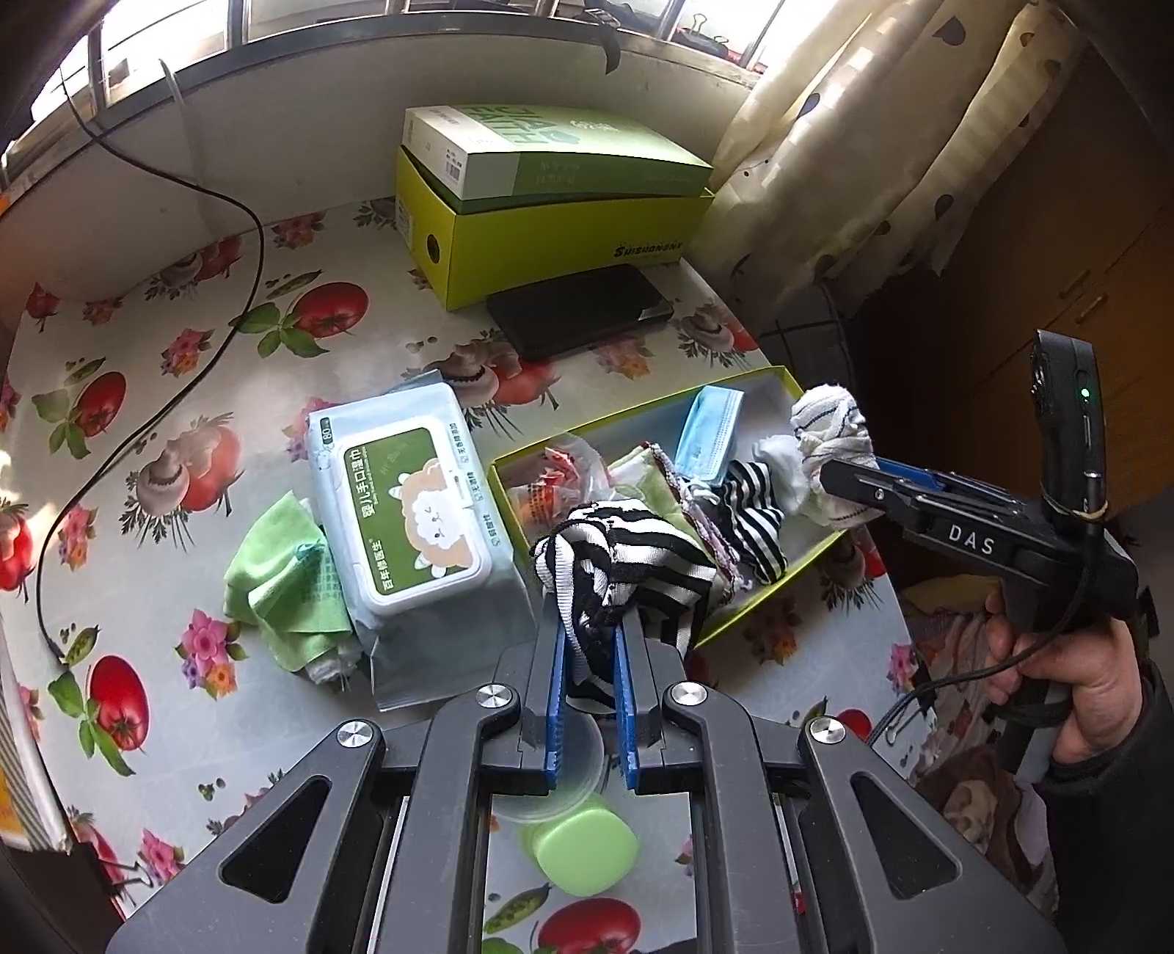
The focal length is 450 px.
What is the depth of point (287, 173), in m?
0.28
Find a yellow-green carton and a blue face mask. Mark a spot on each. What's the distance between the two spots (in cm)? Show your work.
Yellow-green carton: at (558, 221), depth ≈ 30.8 cm
Blue face mask: at (709, 434), depth ≈ 30.0 cm
Offset across the image ≈ 20.2 cm
Depth offset = 30.8 − 30.0 = 0.8 cm
Straight-line distance = √(offset across the image² + depth offset²) = √(20.2² + 0.8²) = 20.2 cm
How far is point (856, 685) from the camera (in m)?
0.31
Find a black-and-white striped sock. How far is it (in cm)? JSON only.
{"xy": [624, 566], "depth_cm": 11.2}
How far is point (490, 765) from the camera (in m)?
0.07
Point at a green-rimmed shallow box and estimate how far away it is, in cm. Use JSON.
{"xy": [632, 420], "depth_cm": 31.2}
